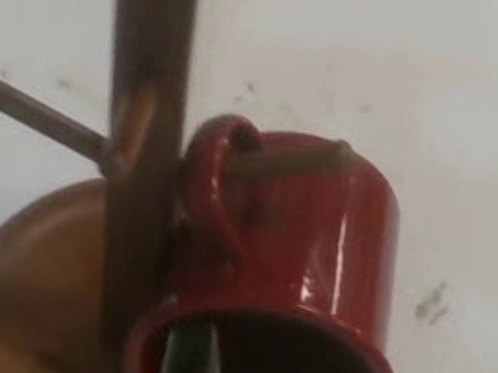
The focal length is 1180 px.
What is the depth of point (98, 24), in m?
0.635
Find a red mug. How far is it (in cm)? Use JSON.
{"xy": [284, 256], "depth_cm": 41.5}
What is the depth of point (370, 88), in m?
0.630
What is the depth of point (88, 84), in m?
0.611
